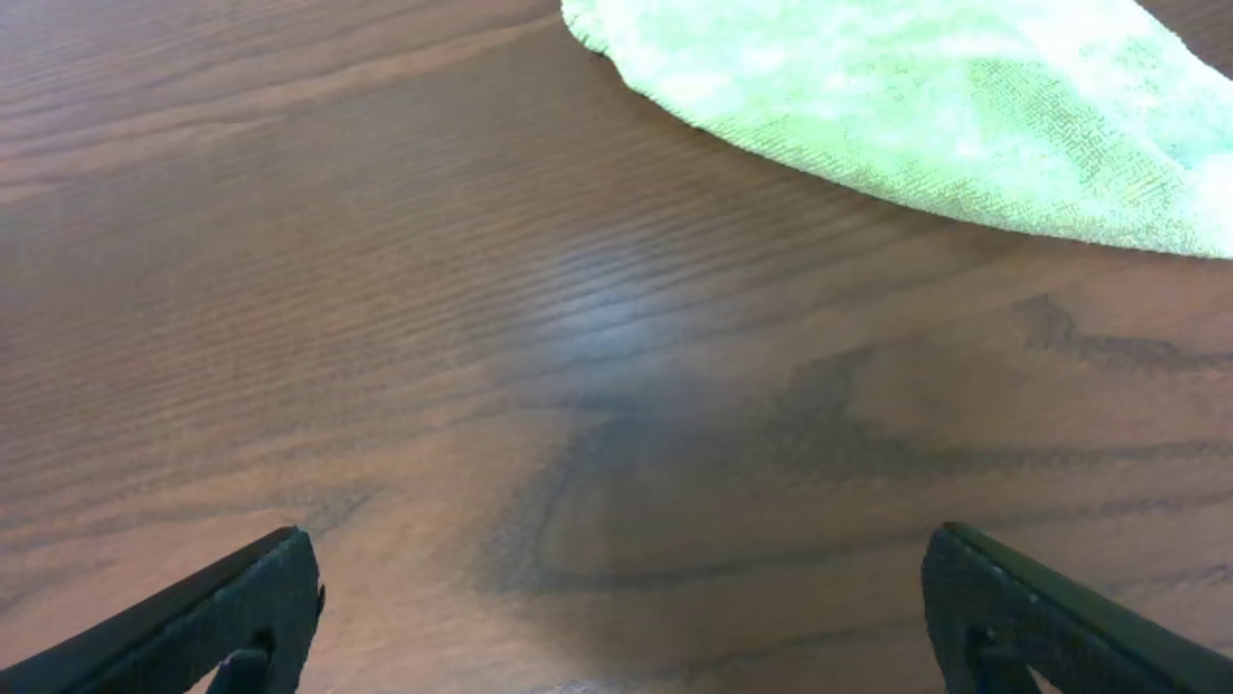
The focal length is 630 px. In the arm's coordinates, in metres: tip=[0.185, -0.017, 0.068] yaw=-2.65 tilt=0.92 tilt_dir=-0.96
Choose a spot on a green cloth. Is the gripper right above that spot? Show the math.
Green cloth: pixel (1016, 114)
Where the gripper would land: (657, 614)
Gap right in the picture ~ 0.112 m
Gap up in the picture ~ 0.133 m
Picture right, in the arm's axes = (cos(yaw), sin(yaw)) = (cos(-2.65), sin(-2.65)) = (-0.882, -0.472)
Picture up, in the arm's axes = (-sin(yaw), cos(yaw)) = (0.472, -0.882)
Move = gap right * picture right + gap up * picture up = 0.112 * (-0.882, -0.472) + 0.133 * (0.472, -0.882) = (-0.036, -0.170) m
Goal = tip + move = (0.185, -0.017) + (-0.036, -0.170) = (0.149, -0.187) m
Distance to move = sqrt((-0.036)**2 + (-0.170)**2) = 0.174 m
Lined up (within 0.02 m)? 0.174 >= 0.02, so no
